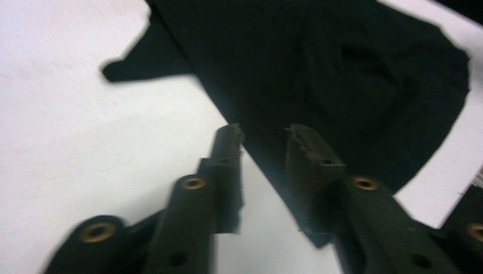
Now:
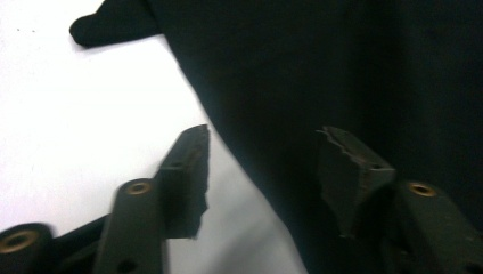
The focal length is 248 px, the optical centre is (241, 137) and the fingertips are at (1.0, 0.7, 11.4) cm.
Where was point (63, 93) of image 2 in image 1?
[95, 115]
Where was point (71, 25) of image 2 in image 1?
[100, 65]
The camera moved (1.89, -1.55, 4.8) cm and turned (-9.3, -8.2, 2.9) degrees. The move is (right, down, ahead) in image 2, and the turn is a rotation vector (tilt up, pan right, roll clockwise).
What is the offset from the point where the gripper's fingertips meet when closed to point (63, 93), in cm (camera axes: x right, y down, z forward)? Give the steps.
In image 1: (95, 115)
Lens distortion: small
Corrected for the turn = (95, 115) rotated by (9.3, 8.2, -2.9) degrees = (135, 83)
Shift in x = 135 − 63 = 72 px
Pixels from centre = 135 − 241 = -106 px
Depth = (focal length × move right − pixels from centre × move ahead) / shift = (248 × 1.89 − (-106) × 4.8) / 72 = (468.72 − (-508.8)) / 72 = 977.52 / 72 = 13.6 cm
Right of the camera ≈ -9.9 cm
Down from the camera ≈ -2.5 cm
From the fingertips = (right, down, depth) − fingertips = (-9.9, -2.5, 13.6) − (1.0, 0.7, 11.4) = (-10.9, -3.2, 2.2) cm
Would closing now pinch that exact spot? no
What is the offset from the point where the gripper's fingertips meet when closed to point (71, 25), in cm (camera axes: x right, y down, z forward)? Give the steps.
In image 1: (100, 65)
Lens distortion: small
Corrected for the turn = (100, 65) rotated by (9.3, 8.2, -2.9) degrees = (133, 32)
Shift in x = 133 − 71 = 62 px
Pixels from centre = 133 − 241 = -108 px
Depth = (focal length × move right − pixels from centre × move ahead) / shift = (248 × 1.89 − (-108) × 4.8) / 62 = (468.72 − (-518.4)) / 62 = 987.12 / 62 = 15.9 cm
Right of the camera ≈ -11.1 cm
Down from the camera ≈ -7.2 cm
From the fingertips = (right, down, depth) − fingertips = (-11.1, -7.2, 15.9) − (1.0, 0.7, 11.4) = (-12.1, -7.9, 4.5) cm
Would closing now pinch that exact spot? no
